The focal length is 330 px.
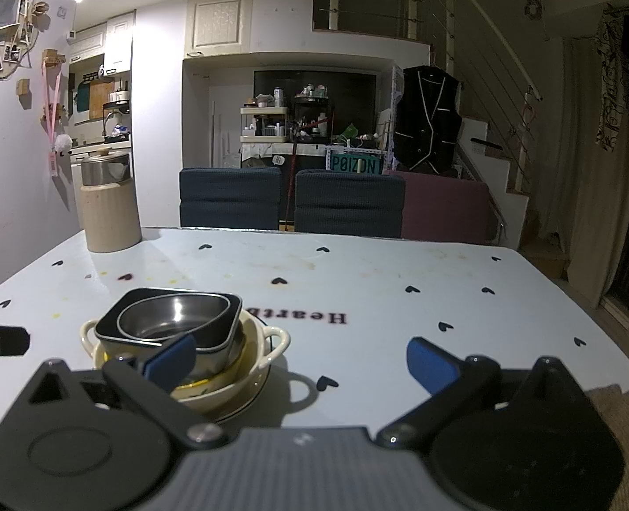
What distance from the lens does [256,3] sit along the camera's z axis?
65.59 inches

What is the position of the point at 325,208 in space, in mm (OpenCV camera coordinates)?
(37, -164, 1130)

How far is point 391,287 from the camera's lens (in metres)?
0.551

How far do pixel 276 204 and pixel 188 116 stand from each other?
149.0cm

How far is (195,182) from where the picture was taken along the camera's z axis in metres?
1.114

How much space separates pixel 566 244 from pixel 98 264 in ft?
11.273

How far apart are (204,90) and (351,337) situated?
2469 millimetres

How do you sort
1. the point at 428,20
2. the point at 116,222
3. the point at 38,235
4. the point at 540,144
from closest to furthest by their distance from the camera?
1. the point at 116,222
2. the point at 38,235
3. the point at 428,20
4. the point at 540,144

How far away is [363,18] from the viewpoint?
5.736 feet

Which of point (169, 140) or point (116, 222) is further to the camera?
point (169, 140)

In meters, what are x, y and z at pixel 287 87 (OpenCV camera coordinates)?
(-0.202, -1.273, 2.230)

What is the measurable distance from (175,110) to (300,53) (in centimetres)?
94.5

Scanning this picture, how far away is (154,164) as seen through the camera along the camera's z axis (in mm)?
2113

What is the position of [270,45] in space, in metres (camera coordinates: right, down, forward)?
(-0.282, -1.384, 1.807)

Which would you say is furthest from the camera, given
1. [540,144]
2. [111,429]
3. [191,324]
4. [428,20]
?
[540,144]

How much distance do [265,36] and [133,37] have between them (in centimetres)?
101.4

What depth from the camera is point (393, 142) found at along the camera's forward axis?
2064 millimetres

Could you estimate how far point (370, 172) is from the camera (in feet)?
7.236

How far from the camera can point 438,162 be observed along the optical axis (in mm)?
2067

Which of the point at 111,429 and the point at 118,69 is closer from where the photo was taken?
the point at 111,429

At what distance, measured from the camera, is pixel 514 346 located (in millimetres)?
397

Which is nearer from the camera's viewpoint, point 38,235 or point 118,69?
point 38,235

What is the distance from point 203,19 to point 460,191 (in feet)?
6.975
